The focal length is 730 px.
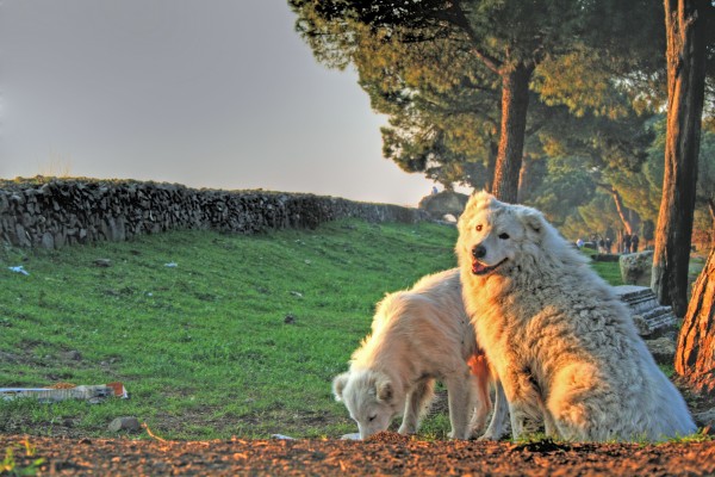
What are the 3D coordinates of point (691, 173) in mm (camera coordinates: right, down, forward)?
(7453, -1448, 16359)

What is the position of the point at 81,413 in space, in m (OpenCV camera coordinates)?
(-3.28, 2.08, 8.73)

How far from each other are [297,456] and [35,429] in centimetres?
527

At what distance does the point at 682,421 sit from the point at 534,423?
3.69 ft

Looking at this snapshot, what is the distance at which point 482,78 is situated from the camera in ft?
99.7

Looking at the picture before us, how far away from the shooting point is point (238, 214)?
25469mm

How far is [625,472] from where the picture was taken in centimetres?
340

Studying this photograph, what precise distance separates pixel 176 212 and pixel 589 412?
18.5 meters

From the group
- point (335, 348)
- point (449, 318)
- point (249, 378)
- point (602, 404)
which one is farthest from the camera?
point (335, 348)

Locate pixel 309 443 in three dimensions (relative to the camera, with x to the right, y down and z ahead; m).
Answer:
(-0.30, 1.26, 4.54)

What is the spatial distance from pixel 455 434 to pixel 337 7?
16.7 m

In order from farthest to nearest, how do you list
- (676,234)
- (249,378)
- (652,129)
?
(652,129) → (676,234) → (249,378)

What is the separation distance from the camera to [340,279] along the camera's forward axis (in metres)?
20.9

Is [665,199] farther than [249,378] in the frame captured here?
Yes

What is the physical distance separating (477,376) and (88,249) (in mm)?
12775

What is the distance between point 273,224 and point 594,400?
22.6 m

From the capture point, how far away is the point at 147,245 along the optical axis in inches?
779

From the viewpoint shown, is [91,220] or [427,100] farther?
[427,100]

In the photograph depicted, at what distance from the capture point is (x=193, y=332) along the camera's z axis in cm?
1319

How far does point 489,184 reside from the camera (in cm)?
4969

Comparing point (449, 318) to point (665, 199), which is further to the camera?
point (665, 199)

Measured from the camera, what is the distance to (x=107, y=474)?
3.43 meters

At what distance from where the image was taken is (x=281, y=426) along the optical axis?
8586mm
